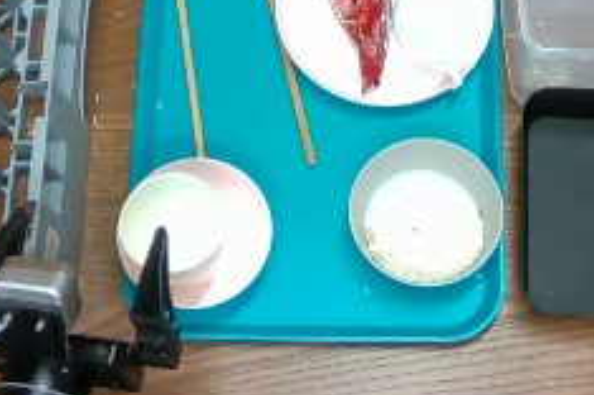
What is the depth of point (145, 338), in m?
0.710
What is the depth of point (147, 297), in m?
0.705
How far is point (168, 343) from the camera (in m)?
0.717
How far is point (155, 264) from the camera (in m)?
0.726
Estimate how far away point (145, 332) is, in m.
0.708
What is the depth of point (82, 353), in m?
0.687
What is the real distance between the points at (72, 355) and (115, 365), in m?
0.027
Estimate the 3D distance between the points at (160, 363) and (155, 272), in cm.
6.4
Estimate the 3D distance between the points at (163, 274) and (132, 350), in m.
0.052
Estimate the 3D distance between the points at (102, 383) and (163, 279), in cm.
7.5
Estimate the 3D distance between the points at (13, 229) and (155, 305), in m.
0.122
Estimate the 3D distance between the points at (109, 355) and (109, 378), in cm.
3.5
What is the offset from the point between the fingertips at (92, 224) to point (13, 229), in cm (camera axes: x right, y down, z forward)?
-5.0, 0.3, -0.7
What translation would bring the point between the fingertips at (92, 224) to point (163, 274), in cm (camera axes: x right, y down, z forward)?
4.9, 3.2, -1.3
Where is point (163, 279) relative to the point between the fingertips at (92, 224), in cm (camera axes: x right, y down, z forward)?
4.9, 3.5, -1.4
